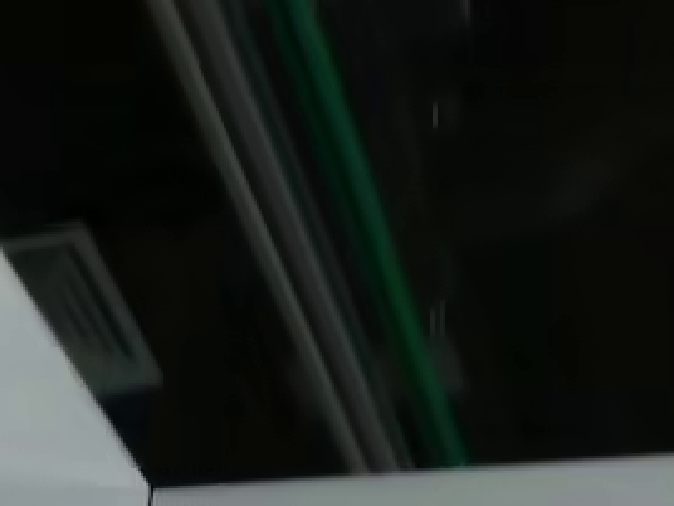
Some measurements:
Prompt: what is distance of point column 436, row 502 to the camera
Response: 3.7 feet

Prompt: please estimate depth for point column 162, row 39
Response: 8.9 feet

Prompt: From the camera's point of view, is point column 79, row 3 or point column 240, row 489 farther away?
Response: point column 79, row 3

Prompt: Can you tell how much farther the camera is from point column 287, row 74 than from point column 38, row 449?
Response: 6.3 feet

